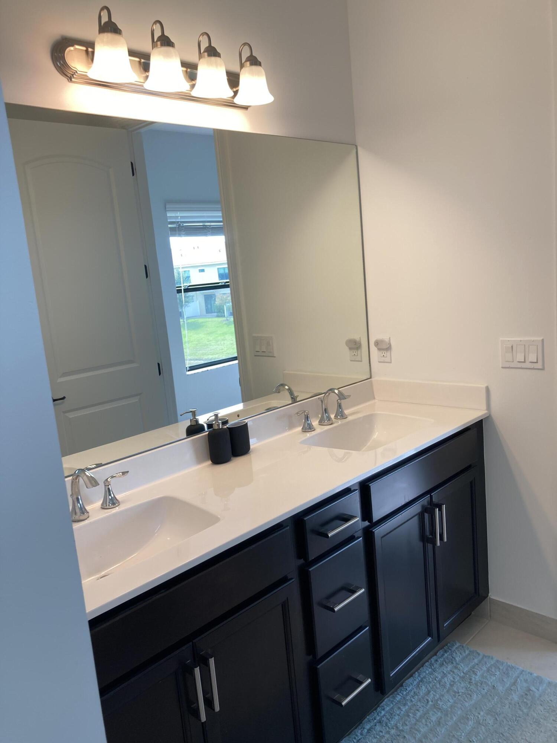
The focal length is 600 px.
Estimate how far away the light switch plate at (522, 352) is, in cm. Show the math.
Edges: (500, 353), (543, 353)
True span ≈ 16.1 cm
Span in the image = 543 − 500 = 43 px
Depth = focal length × true span / span in the image = 600 × 16.1 / 43 = 224.7 cm
